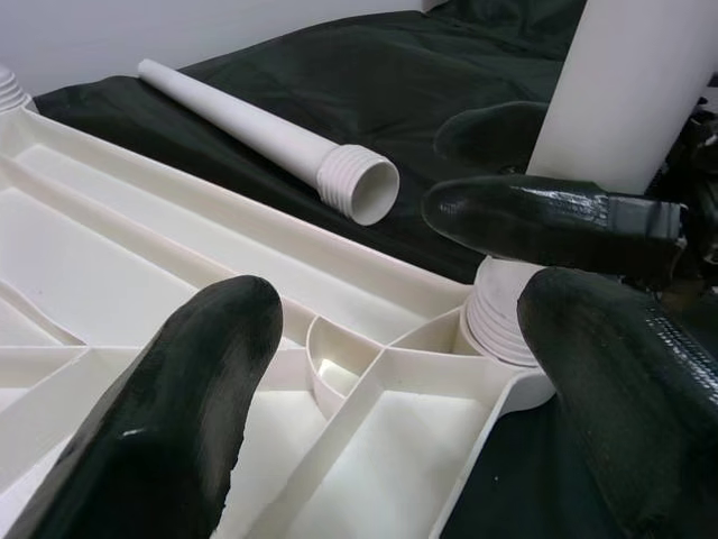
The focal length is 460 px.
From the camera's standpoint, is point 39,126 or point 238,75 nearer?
point 39,126

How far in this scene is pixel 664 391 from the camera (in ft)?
0.199

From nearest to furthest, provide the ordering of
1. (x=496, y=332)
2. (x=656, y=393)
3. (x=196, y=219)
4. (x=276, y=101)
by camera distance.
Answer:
(x=656, y=393) → (x=496, y=332) → (x=196, y=219) → (x=276, y=101)

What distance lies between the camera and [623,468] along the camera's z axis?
6.7 centimetres

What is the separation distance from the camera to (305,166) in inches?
13.67

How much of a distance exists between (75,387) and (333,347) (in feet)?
0.360

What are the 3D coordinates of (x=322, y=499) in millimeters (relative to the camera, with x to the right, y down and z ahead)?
(-17, 88, 173)

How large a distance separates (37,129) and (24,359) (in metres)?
0.246

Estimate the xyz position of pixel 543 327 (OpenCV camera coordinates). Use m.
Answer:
(0.036, 0.012, 0.092)

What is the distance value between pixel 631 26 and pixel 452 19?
0.749m

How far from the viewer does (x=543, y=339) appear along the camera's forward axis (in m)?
0.092

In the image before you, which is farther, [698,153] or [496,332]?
[496,332]

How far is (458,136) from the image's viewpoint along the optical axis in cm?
18.9

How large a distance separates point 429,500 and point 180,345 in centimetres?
13.9

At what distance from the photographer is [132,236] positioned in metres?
0.276

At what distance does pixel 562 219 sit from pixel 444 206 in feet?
0.113

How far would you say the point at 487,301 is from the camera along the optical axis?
0.184 m

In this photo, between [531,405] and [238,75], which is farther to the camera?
[238,75]

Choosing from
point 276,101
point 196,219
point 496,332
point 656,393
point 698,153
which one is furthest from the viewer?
point 276,101

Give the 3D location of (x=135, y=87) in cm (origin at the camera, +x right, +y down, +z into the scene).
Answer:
(-25.3, -20.0, 49.4)

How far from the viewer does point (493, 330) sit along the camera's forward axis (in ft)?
0.603

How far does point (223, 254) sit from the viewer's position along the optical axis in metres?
0.274

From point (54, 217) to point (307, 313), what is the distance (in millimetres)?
209
